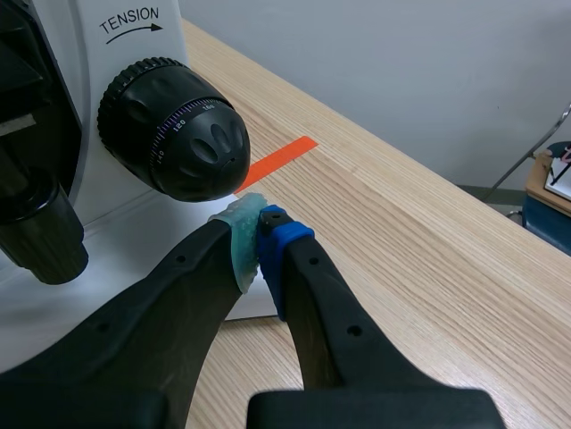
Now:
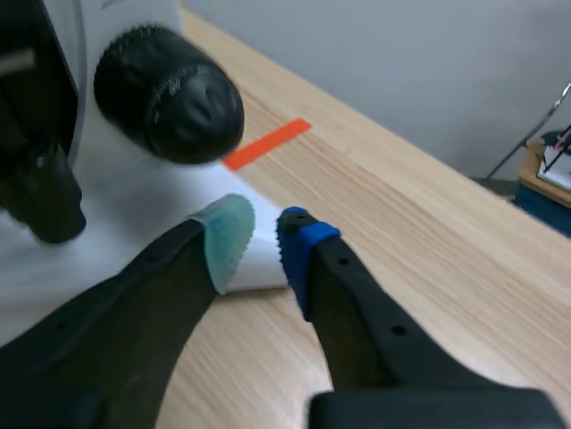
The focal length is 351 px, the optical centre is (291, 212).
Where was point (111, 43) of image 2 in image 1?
[115, 77]
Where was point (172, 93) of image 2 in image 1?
[177, 128]
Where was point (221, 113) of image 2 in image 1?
[227, 150]
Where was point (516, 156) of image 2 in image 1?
[522, 167]
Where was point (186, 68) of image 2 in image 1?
[192, 103]
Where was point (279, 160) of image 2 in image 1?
[284, 179]
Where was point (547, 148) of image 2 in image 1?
[554, 160]
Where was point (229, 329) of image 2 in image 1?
[233, 358]
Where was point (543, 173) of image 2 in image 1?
[551, 185]
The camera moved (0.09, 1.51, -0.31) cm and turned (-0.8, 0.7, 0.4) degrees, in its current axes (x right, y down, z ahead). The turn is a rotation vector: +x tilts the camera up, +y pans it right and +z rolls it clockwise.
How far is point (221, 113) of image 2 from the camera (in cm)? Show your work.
Match in image 1: (227, 150)
Lens distortion: small
Without the rotation = (227, 150) rotated by (0.8, -0.7, -0.4) degrees = (222, 145)
Shift in y = 145 − 113 = 32 px
Pixels from centre = 145 − 212 = -67 px
Depth = (focal length × move down − pixels from centre × move ahead) / shift = (351 × 1.51 − (-67) × (-0.31)) / 32 = (530.01 − 20.77) / 32 = 509.24 / 32 = 15.9 cm
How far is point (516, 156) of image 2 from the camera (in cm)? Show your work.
Match in image 1: (522, 167)
Lens distortion: small
Without the rotation = (522, 167) rotated by (0.8, -0.7, -0.4) degrees = (516, 161)
Shift in y = 161 − 156 = 5 px, too small to triangulate
Depth by eye ≈ 115.8 cm
